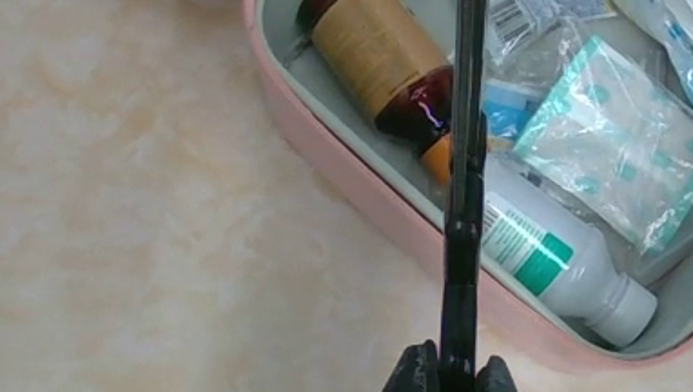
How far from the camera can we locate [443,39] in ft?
1.283

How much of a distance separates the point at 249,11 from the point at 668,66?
20.1 centimetres

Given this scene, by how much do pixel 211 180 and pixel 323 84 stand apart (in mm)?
69

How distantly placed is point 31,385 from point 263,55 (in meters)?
0.181

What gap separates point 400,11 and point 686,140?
0.145 meters

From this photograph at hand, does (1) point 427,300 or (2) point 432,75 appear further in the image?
(1) point 427,300

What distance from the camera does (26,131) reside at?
1.262ft

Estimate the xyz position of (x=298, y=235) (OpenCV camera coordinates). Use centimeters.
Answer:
(-2.1, 1.9, 37.4)

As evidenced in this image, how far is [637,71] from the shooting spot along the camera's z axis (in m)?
0.352

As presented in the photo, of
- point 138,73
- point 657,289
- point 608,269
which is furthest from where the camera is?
point 138,73

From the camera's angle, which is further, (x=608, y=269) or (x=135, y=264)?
(x=135, y=264)

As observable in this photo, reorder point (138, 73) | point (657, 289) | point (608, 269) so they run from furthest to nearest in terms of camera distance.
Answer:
1. point (138, 73)
2. point (657, 289)
3. point (608, 269)

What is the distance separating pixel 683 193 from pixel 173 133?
0.241 metres

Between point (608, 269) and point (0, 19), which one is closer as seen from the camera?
point (608, 269)

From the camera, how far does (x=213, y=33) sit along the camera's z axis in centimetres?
39.6

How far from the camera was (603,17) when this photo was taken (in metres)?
0.376

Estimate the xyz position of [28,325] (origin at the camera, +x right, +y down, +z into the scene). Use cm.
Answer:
(-13.9, 5.8, 36.4)

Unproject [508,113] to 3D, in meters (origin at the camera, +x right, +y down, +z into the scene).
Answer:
(0.075, -0.038, 0.359)

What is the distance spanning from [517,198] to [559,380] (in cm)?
9.6

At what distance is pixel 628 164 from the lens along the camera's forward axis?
35.3 cm

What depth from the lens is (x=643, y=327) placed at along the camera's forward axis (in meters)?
0.321

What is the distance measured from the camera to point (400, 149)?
358 mm

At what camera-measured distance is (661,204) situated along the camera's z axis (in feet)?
1.159
